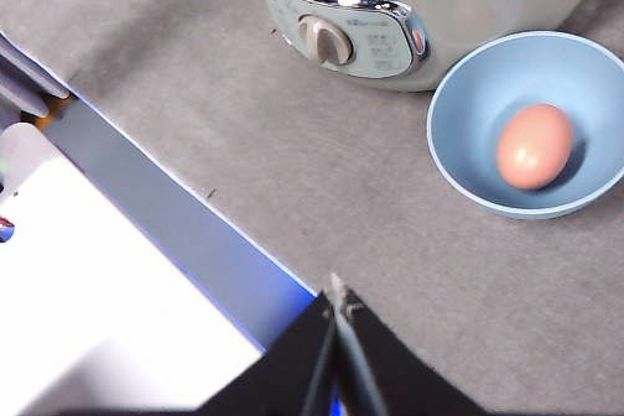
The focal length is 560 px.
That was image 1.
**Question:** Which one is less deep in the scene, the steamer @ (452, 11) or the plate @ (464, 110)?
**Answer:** the steamer

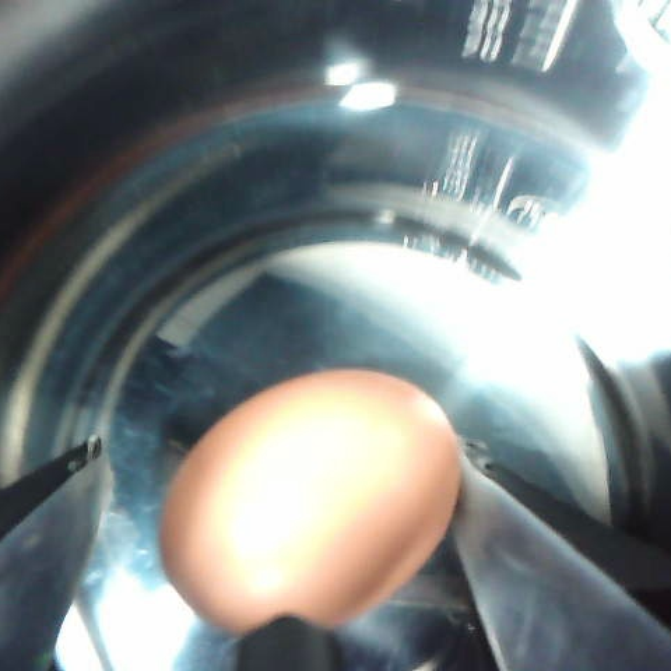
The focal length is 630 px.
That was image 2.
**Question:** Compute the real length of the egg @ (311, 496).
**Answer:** about 56 millimeters

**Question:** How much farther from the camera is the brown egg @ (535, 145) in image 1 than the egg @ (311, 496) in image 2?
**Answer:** 238 millimeters

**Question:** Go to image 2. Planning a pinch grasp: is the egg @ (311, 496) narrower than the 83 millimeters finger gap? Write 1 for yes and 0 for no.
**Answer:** 1

